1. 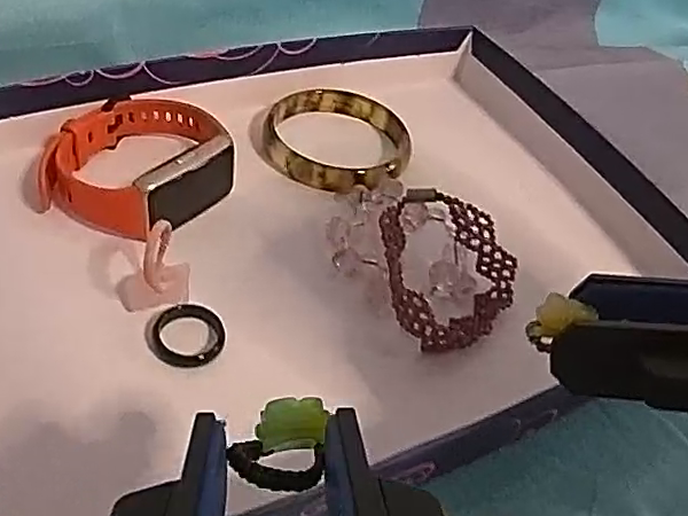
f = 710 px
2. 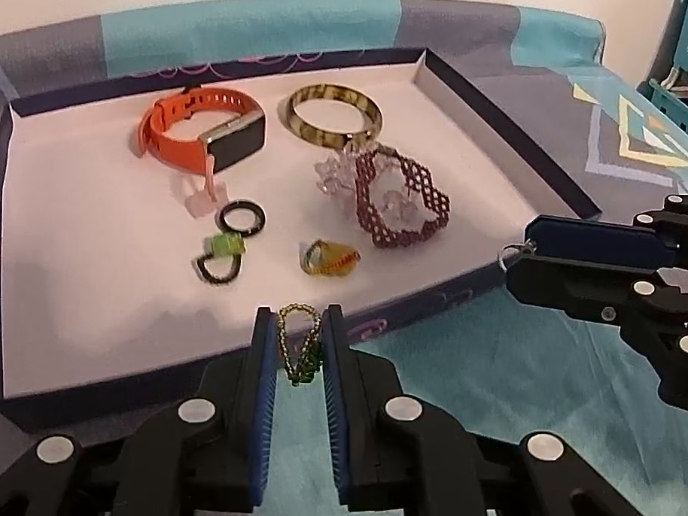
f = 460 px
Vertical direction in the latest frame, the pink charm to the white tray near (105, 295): down.
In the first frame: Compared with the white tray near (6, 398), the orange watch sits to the right in the photo.
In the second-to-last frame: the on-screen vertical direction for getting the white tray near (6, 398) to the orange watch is up
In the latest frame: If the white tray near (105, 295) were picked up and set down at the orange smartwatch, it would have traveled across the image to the right.
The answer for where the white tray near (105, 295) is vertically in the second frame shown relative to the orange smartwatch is down.
